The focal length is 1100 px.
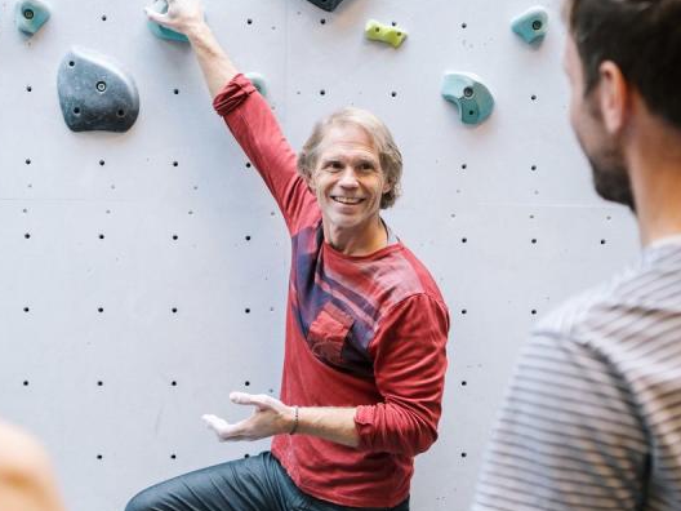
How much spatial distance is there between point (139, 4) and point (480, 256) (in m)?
0.89

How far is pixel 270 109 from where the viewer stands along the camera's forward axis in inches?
89.6

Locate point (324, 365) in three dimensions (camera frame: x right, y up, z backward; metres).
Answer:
(-0.03, -0.21, -2.06)

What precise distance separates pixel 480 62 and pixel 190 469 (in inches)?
42.1

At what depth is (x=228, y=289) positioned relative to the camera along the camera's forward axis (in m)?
2.35

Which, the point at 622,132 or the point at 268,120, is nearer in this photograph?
the point at 622,132

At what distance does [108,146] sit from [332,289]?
628 mm

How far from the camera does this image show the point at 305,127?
7.68 feet

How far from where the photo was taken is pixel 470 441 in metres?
2.40

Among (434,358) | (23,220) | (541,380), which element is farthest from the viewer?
(23,220)

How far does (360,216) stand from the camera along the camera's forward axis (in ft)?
6.61

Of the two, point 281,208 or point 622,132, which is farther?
point 281,208

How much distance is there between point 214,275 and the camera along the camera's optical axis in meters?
2.35

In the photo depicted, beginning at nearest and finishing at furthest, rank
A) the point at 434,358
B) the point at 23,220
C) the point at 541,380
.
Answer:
the point at 541,380
the point at 434,358
the point at 23,220

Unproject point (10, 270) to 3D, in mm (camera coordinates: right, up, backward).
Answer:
(-690, -31, -2323)

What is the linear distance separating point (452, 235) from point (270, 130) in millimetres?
461

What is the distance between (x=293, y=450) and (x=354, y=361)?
25cm

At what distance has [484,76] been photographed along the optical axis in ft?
7.81

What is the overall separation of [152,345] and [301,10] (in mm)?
772

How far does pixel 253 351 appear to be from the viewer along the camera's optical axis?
92.7 inches

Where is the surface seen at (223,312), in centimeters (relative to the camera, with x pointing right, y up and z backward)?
(-25, -12, -235)

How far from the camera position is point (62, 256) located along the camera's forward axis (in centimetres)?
233

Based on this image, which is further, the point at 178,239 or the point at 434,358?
the point at 178,239
